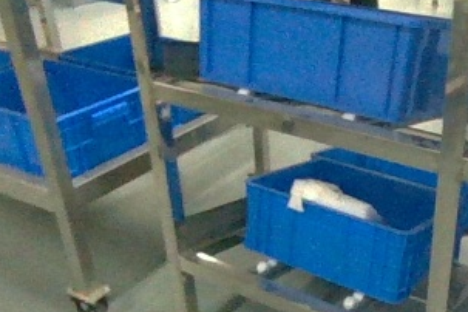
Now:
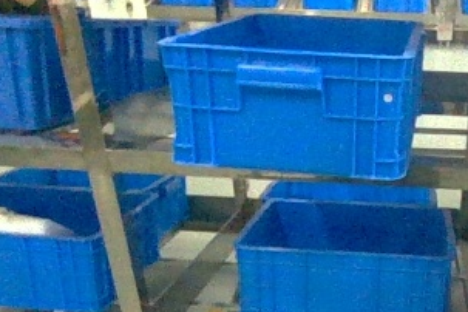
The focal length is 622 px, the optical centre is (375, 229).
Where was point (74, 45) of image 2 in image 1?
[460, 51]
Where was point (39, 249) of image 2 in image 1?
[358, 231]
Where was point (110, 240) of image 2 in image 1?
[438, 244]
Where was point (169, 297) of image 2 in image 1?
[464, 306]
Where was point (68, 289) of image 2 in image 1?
[374, 275]
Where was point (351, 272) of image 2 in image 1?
out of view
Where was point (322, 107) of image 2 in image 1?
out of view
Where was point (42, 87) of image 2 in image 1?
[410, 84]
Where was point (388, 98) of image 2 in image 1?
out of view
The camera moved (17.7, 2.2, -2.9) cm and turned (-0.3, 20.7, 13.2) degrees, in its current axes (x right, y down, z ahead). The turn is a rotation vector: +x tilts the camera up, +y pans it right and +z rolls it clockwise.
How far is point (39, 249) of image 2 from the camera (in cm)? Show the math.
Same point in image 1: (358, 231)
Lens distortion: small
Corrected for the turn = (358, 231) rotated by (0.3, -20.7, -13.2) degrees = (123, 259)
Disparity in x = 123 − 39 = 84 px
Pixels from centre = 123 − 375 = -252 px
Depth = (focal length × move right − pixels from centre × move ahead) ÷ disparity = (622 × 17.7 − (-252) × (-2.9)) ÷ 84 = (11009.4 − 730.8) ÷ 84 = 10278.6 ÷ 84 = 122.4 cm
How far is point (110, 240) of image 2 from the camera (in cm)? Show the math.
Same point in image 1: (438, 244)
Lens distortion: small
Corrected for the turn = (438, 244) rotated by (0.3, -20.7, -13.2) degrees = (213, 252)
Disparity in x = 213 − 110 = 103 px
Pixels from centre = 213 − 375 = -162 px
Depth = (focal length × move right − pixels from centre × move ahead) ÷ disparity = (622 × 17.7 − (-162) × (-2.9)) ÷ 103 = (11009.4 − 469.8) ÷ 103 = 10539.6 ÷ 103 = 102.3 cm
